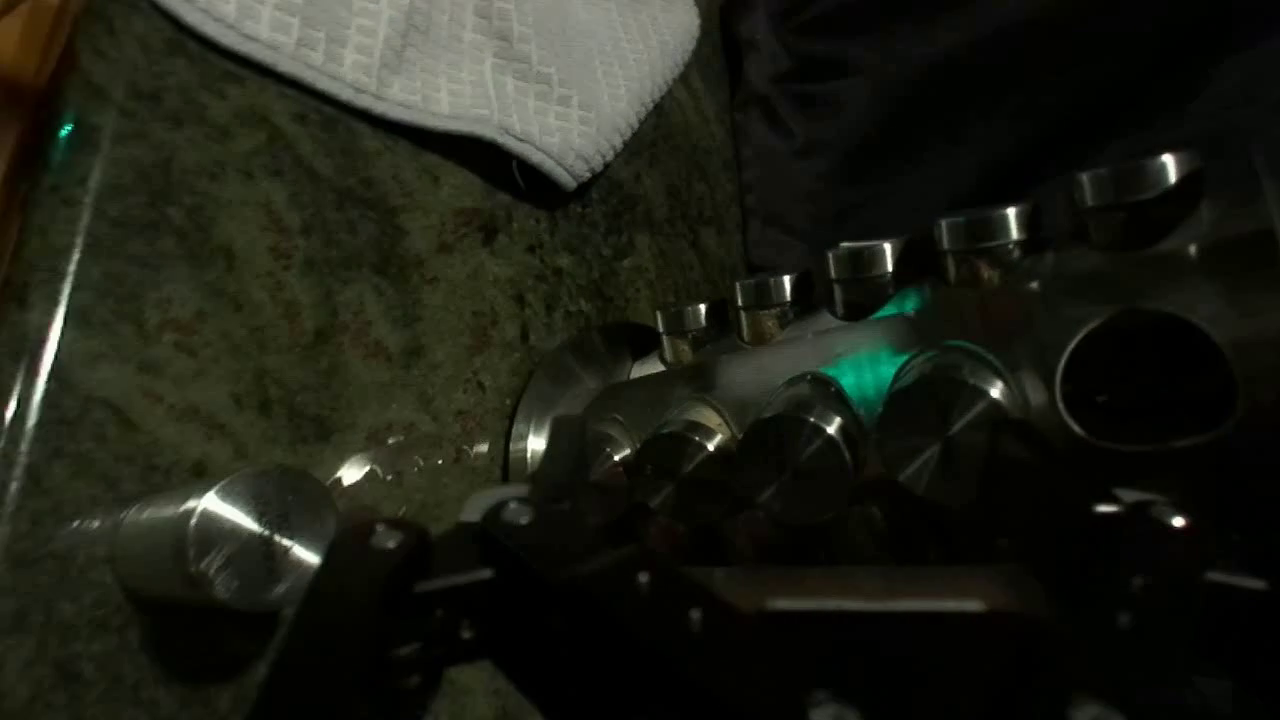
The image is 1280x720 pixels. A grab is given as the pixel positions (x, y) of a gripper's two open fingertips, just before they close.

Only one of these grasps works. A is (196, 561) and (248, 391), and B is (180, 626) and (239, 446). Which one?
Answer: B

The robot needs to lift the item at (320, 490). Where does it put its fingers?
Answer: [[226, 439], [232, 643]]

